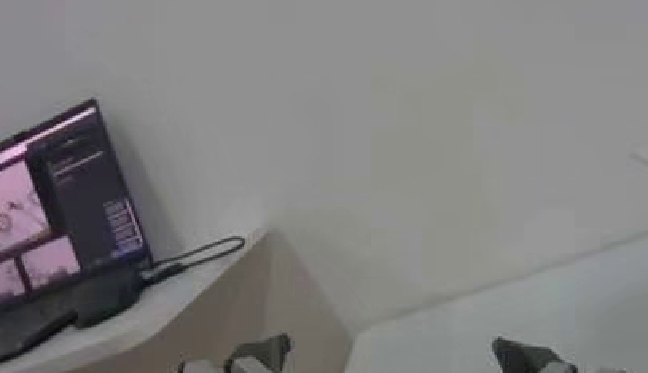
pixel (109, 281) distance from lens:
61.8cm
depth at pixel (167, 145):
82.3cm
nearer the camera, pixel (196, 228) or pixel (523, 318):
pixel (523, 318)
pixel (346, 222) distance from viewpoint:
76.6cm
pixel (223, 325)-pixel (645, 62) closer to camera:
pixel (645, 62)
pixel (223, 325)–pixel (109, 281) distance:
27.8cm
